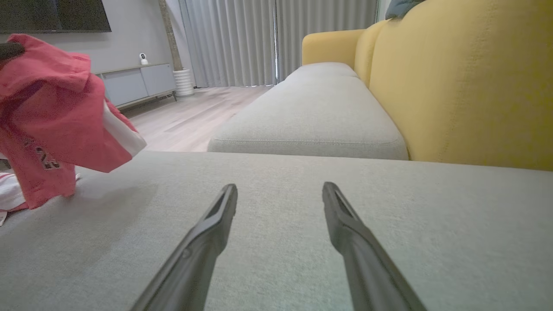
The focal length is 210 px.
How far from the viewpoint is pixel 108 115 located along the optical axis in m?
0.26

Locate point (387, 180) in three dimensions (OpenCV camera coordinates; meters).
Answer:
(0.148, 0.010, 0.285)

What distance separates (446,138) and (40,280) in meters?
0.65

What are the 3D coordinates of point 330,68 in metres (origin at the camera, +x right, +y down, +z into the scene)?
(0.470, -0.914, 1.851)

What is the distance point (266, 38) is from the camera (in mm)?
3275

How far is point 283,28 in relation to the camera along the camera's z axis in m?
3.16

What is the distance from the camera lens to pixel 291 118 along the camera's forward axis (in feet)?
2.05

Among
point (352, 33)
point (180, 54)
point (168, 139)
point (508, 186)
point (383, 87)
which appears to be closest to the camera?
point (508, 186)

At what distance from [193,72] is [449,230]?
439.1 cm

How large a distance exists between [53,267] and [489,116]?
2.166ft

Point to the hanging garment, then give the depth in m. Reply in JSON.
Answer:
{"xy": [60, 112], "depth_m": 0.223}

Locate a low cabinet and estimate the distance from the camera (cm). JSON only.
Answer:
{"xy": [138, 82], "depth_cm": 232.6}

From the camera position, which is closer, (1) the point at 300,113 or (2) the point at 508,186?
(2) the point at 508,186

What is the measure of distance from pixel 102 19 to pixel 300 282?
319.6 centimetres

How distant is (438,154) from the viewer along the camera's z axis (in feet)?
1.49

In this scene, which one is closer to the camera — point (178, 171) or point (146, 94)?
point (178, 171)

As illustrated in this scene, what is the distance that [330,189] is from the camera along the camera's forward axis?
100mm

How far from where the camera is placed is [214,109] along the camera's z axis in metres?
2.36

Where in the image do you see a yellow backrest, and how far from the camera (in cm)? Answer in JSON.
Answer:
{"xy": [457, 82], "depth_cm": 38.4}

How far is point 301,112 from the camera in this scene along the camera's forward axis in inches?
25.54
